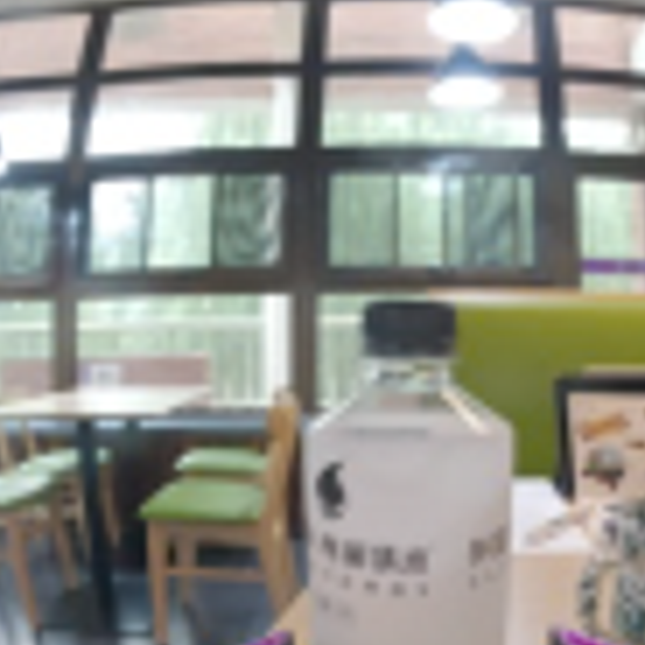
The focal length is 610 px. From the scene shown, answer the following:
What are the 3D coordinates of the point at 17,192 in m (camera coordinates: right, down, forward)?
(-1.642, -0.724, 2.912)

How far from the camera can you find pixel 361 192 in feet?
9.301

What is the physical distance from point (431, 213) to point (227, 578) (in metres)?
1.826

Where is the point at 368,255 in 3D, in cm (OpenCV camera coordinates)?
(20.2, -31.2, 282.8)

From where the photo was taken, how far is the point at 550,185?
2.742 m

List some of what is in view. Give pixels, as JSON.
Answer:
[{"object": "clear plastic water bottle", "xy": [403, 592]}]

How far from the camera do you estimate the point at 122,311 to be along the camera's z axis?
2.901m

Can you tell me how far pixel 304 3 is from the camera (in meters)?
2.859

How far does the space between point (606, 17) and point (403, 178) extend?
4.762 feet

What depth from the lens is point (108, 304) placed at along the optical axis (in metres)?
2.906

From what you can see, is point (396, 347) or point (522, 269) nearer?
point (396, 347)

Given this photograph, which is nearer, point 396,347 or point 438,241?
point 396,347

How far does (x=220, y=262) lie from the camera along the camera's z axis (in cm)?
287.8

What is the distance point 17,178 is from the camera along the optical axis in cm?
291.1

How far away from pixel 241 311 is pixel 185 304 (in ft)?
0.913

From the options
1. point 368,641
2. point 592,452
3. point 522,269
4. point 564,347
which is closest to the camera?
point 368,641

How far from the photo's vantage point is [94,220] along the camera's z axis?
291.8 cm

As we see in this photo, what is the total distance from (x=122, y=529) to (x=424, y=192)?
6.674 feet
